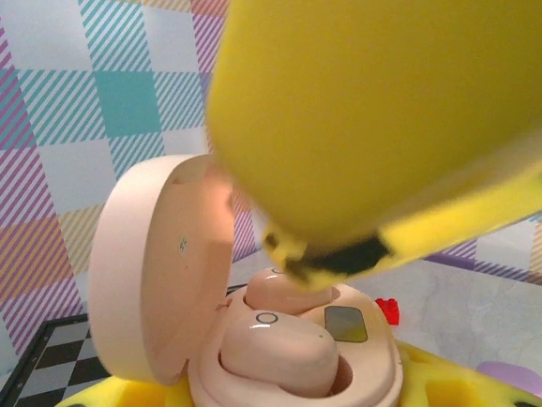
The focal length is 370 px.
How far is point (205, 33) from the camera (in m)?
0.611
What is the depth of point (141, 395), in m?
0.064
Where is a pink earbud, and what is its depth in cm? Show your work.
Position in the image: (272, 291)
Edge pixels: (247, 286), (332, 299)
Apparent size = √((332 − 247)² + (299 − 286)²) = 86 px
Actual size ≈ 2.0 cm
Depth = focal length × actual size ÷ apparent size = 370 × 2.0 ÷ 86 = 8.6 cm
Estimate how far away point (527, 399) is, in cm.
6.1
